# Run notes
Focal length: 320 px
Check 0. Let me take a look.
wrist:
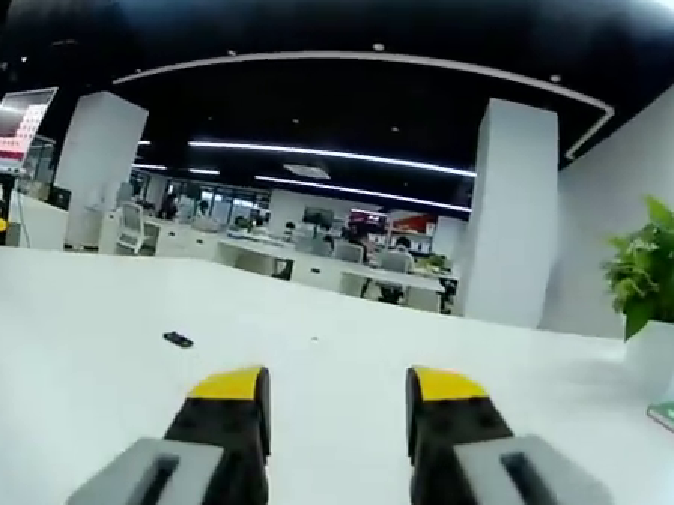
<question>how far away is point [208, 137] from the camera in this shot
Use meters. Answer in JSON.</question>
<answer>{"value_m": 4.22}</answer>
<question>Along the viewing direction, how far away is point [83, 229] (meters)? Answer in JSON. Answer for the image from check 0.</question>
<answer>{"value_m": 3.15}</answer>
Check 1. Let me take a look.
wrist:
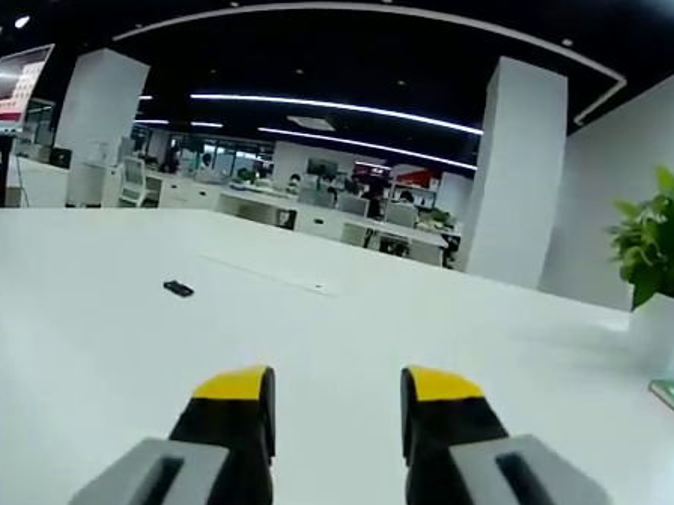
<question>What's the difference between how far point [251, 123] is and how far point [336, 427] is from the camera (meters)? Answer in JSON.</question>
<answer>{"value_m": 3.77}</answer>
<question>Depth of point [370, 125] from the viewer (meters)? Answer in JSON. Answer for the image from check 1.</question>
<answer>{"value_m": 3.88}</answer>
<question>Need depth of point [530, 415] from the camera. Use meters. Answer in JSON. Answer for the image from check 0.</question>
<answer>{"value_m": 0.30}</answer>
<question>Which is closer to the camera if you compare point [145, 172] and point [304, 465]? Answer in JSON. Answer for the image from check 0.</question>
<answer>{"value": "point [304, 465]"}</answer>
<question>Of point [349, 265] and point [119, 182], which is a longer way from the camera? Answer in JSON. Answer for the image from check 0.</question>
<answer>{"value": "point [119, 182]"}</answer>
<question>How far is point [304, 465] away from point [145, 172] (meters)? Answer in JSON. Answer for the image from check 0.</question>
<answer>{"value_m": 5.36}</answer>
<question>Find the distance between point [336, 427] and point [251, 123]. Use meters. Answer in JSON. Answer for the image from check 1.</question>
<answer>{"value_m": 4.36}</answer>
